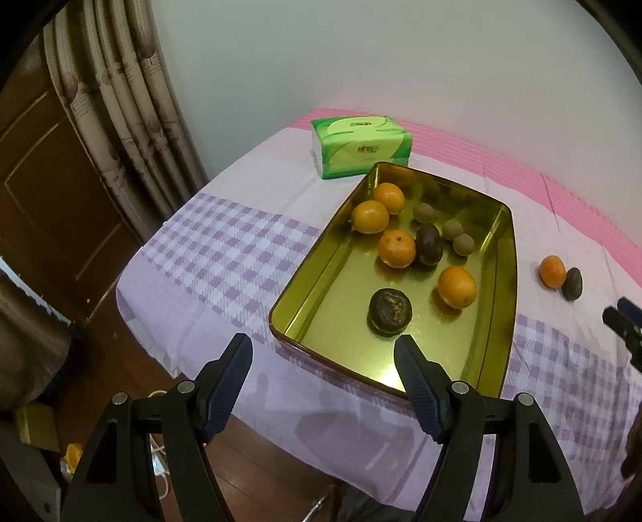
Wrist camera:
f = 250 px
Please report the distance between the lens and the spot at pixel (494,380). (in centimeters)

13.5 cm.

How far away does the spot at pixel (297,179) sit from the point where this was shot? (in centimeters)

34.1 cm.

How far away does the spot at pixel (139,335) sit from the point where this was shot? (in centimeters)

32.9 cm.

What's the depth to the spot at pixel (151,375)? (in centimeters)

68.0 cm.

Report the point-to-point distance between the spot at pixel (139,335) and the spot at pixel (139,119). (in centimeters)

84.1 cm.

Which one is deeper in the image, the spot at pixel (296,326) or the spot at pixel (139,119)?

The spot at pixel (139,119).

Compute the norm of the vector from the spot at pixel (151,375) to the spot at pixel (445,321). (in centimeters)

93.0 cm.

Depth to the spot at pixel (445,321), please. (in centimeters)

20.6 cm.

